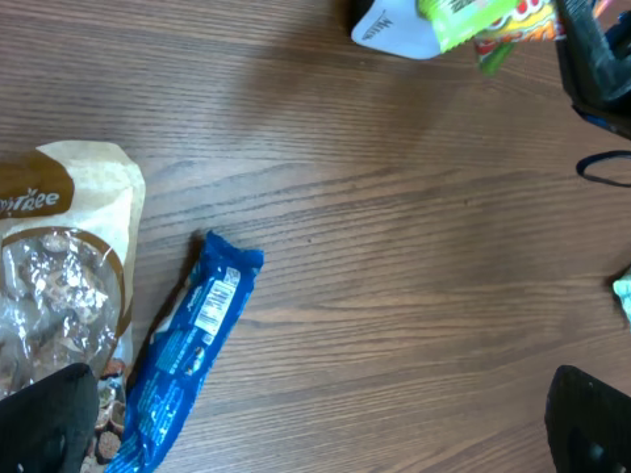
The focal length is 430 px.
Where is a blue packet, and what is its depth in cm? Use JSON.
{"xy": [192, 333], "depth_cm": 29.2}
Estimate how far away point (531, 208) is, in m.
0.46
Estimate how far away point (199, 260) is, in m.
0.31
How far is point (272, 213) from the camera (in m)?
0.35
